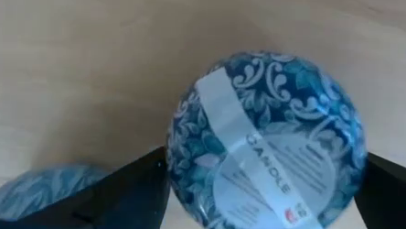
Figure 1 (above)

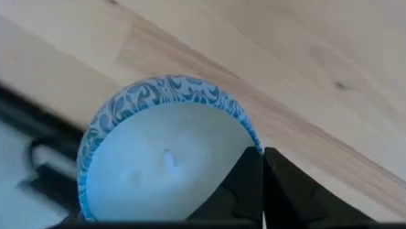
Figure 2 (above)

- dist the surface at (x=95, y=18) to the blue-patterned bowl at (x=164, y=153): 11.8 centimeters
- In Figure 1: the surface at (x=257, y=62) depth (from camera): 7.9 centimeters
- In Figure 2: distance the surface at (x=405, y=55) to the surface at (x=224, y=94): 12.0 centimeters
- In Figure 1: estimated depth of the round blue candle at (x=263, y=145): 7.4 centimeters
